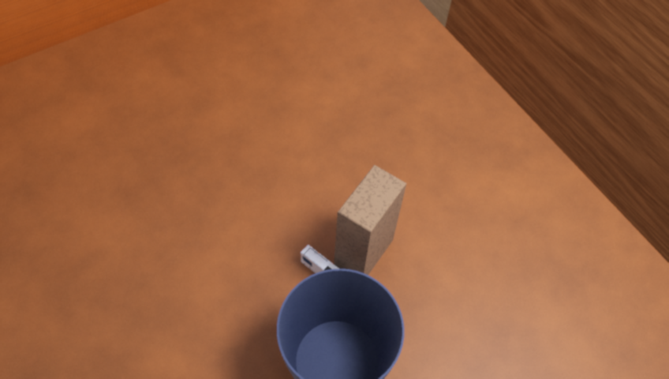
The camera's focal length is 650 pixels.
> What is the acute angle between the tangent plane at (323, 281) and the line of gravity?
Approximately 4 degrees.
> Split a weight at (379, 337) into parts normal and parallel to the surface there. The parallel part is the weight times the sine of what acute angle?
Approximately 81 degrees.
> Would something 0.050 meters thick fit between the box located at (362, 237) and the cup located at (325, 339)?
No.
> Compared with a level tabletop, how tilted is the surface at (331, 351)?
Approximately 0 degrees.
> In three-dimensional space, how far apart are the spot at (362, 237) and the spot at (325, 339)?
Approximately 0.106 meters.
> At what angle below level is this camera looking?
Approximately 59 degrees.
